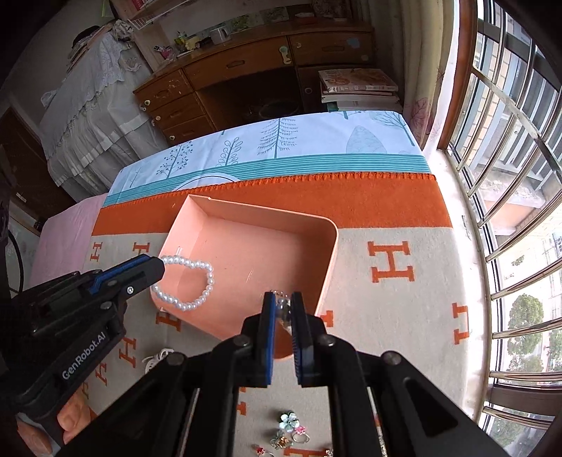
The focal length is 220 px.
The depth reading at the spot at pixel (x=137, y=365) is 211 mm.
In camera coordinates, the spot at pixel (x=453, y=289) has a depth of 167 mm.
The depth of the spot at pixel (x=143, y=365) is 210 mm.
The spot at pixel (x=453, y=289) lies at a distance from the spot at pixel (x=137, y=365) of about 400 mm.
